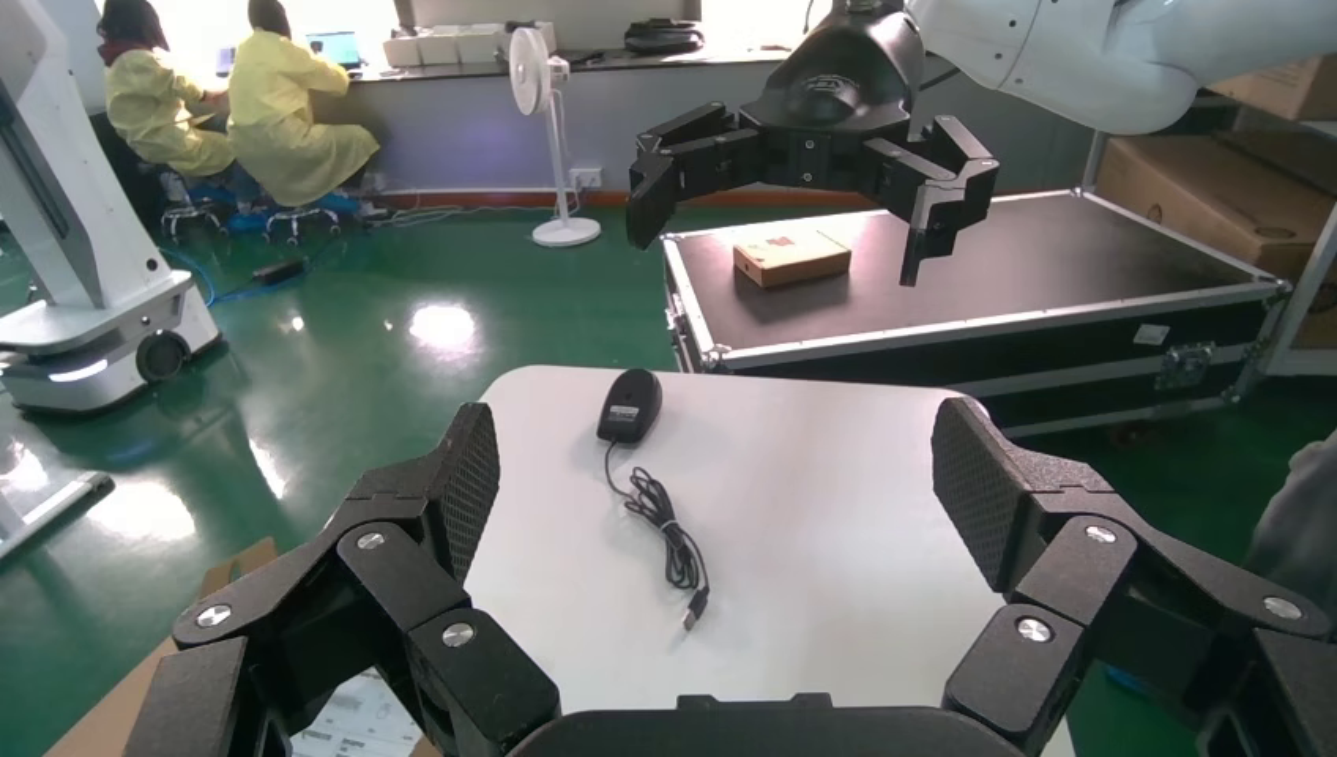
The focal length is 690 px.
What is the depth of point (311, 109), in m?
3.367
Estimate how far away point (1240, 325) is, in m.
1.552
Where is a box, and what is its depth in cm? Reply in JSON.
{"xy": [1288, 90], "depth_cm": 167.3}
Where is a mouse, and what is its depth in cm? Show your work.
Pixel: (633, 401)
Edges: (607, 399), (656, 415)
Size in the image = sqrt((656 - 607)^2 + (415 - 399)^2) = 52 px
Real size ≈ 6.0 cm
Depth = focal length * real size / size in the image = 690 * 6.0 / 52 = 79.6 cm
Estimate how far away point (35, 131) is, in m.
2.003
